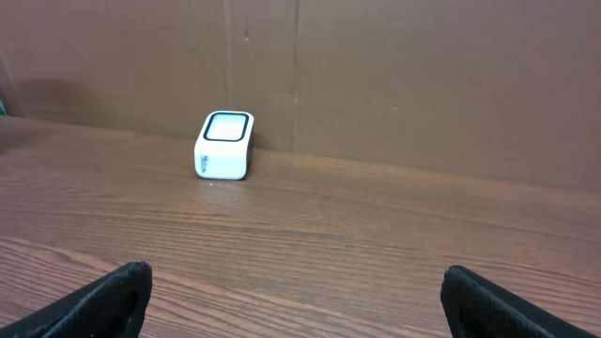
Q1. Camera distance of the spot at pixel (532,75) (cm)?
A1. 49.8

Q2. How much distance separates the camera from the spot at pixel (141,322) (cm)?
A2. 9.2

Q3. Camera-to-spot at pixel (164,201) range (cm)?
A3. 46.6

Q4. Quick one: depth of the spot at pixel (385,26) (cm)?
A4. 52.3

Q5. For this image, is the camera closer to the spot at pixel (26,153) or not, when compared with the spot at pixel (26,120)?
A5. Yes

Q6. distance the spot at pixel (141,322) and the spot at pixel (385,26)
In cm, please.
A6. 55.7

